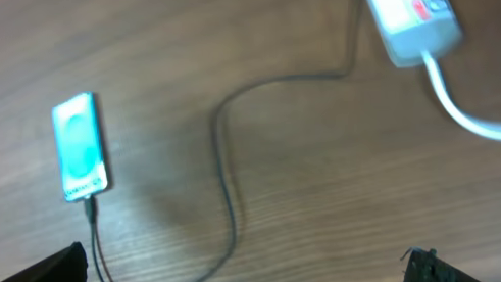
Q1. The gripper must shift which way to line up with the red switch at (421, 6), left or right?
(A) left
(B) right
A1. B

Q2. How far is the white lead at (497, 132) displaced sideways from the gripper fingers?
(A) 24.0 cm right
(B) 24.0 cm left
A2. A

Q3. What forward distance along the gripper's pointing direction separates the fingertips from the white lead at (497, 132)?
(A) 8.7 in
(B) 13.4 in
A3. A

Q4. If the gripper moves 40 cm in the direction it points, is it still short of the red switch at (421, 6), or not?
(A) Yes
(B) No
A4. B

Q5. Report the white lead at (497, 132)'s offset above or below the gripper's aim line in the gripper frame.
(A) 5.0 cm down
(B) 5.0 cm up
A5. A

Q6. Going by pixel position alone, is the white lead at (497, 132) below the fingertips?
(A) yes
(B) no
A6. B

